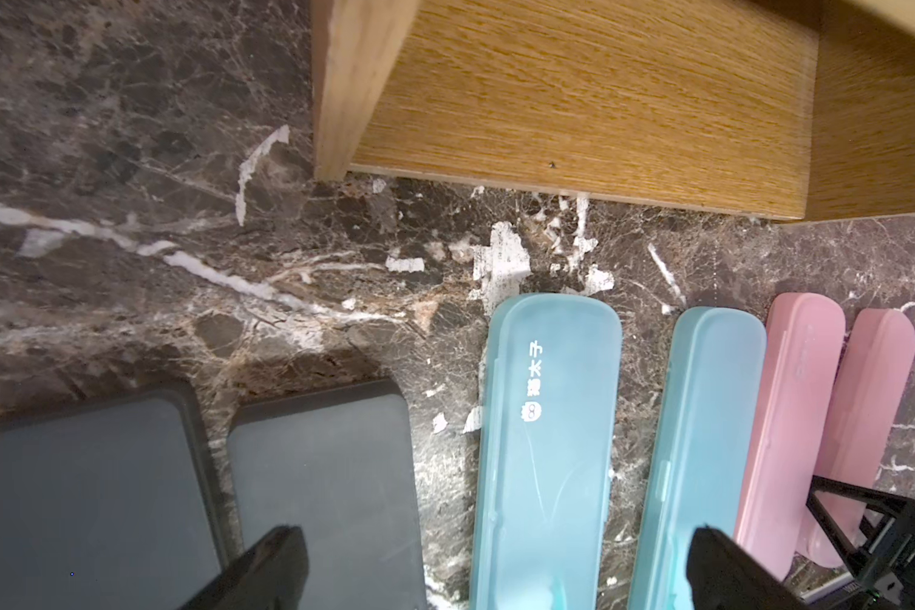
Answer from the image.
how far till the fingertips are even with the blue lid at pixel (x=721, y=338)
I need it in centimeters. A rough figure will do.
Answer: 17 centimeters.
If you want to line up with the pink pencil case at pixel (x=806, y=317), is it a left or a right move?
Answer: Right.
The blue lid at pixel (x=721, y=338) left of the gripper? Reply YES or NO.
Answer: NO.
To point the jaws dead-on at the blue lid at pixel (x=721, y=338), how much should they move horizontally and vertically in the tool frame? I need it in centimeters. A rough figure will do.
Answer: 15 centimeters to the right, 4 centimeters down.
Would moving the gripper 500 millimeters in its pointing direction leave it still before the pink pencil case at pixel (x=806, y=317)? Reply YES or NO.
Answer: NO.
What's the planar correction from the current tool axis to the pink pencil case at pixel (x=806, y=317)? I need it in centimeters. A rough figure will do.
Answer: 23 centimeters to the right, 5 centimeters down.
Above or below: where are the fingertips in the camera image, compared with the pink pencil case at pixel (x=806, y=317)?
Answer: Below.
